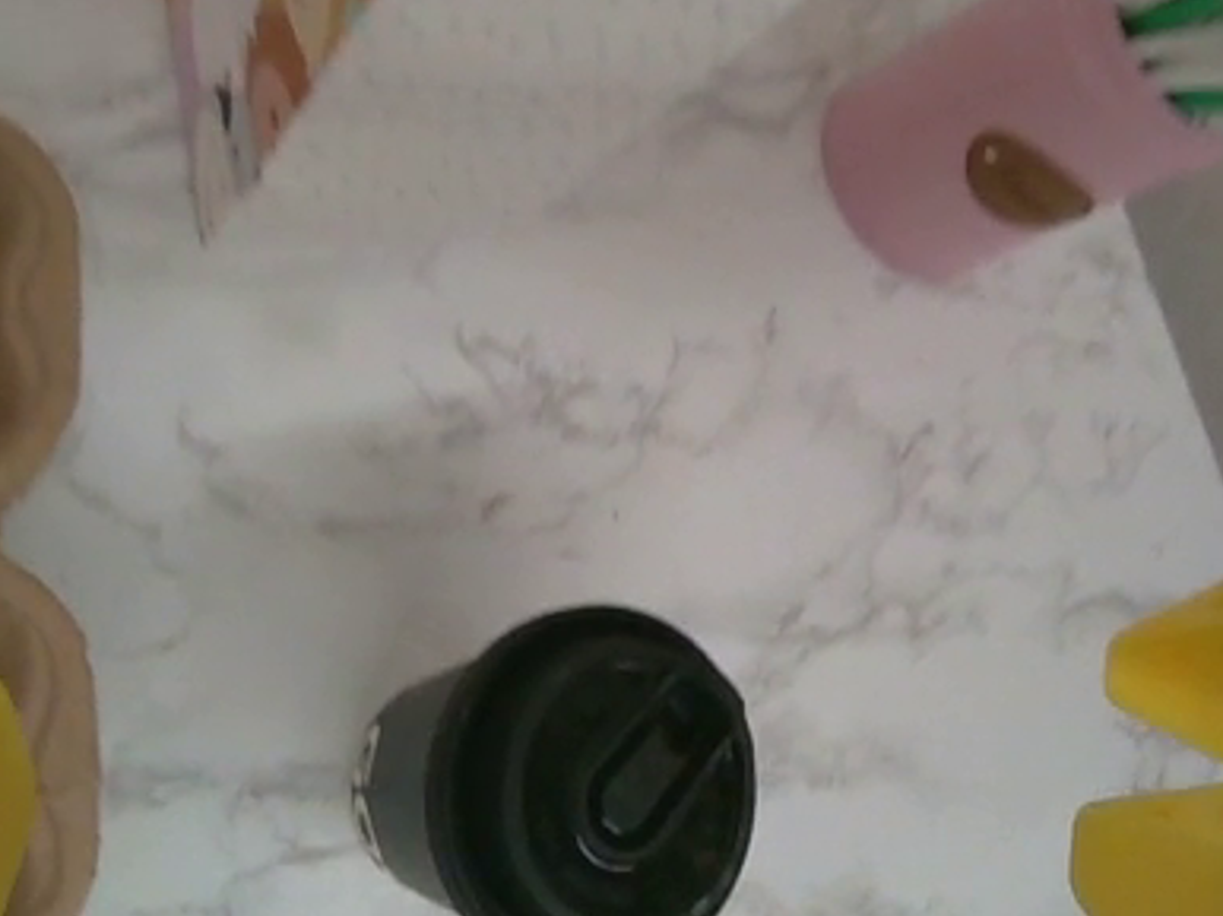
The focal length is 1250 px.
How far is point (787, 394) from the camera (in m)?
0.515
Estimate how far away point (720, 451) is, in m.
0.489
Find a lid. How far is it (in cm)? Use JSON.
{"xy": [603, 759], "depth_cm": 29.2}
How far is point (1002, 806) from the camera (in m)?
0.514
